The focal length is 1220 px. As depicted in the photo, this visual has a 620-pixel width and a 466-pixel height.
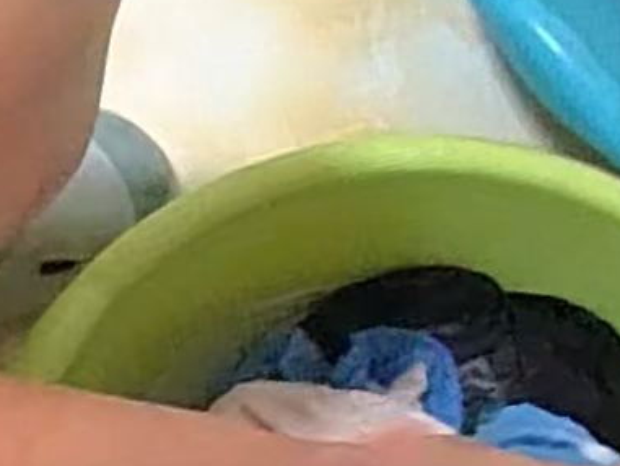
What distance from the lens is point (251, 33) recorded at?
0.81 metres

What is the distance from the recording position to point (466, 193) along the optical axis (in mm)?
623

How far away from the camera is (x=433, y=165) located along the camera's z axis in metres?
0.61

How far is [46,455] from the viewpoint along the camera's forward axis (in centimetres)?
28.8

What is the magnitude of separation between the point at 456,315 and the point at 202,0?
270mm

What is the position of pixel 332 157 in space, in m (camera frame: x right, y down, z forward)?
(0.011, -0.038, 0.608)

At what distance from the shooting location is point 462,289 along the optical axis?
0.72 metres

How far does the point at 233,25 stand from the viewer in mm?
806

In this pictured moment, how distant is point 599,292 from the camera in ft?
2.21

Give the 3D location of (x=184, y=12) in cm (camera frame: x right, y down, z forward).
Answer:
(-8.3, -14.6, 80.7)

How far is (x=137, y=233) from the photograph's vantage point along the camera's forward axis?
1.988ft

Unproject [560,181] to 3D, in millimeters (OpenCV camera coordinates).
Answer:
(125, -26, 606)

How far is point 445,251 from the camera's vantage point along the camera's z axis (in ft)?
2.25
